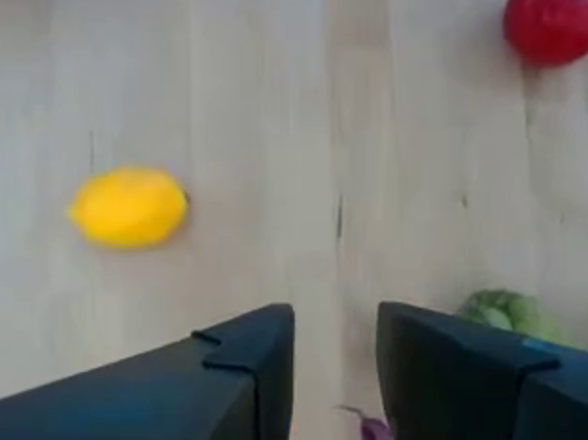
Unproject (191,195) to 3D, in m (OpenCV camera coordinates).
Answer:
(-0.070, -0.017, 0.417)

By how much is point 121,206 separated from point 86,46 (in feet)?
0.435

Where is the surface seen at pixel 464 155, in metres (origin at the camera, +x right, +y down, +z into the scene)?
(0.124, -0.047, 0.452)

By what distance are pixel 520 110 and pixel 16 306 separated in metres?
0.384

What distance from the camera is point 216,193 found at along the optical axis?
420 mm

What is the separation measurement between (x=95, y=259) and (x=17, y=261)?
50 millimetres

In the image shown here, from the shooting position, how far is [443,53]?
462 millimetres

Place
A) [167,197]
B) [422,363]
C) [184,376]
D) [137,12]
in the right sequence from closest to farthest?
[184,376]
[422,363]
[167,197]
[137,12]

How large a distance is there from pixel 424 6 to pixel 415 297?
21.8 centimetres

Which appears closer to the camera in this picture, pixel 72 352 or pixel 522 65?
pixel 72 352

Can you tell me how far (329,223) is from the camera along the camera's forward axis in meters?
0.428

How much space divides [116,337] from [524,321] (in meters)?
0.263

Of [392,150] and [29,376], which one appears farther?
[392,150]

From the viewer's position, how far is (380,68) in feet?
1.486

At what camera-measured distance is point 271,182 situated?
0.427m

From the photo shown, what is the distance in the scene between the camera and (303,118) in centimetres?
43.8

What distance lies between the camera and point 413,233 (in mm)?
436

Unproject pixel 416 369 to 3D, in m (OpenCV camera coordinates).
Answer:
(0.018, 0.022, 0.089)

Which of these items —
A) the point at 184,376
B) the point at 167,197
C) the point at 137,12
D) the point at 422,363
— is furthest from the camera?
the point at 137,12

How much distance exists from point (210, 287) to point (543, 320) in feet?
0.715

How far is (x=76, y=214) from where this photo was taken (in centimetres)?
37.4

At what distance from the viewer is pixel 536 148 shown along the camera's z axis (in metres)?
0.462

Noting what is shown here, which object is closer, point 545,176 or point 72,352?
point 72,352
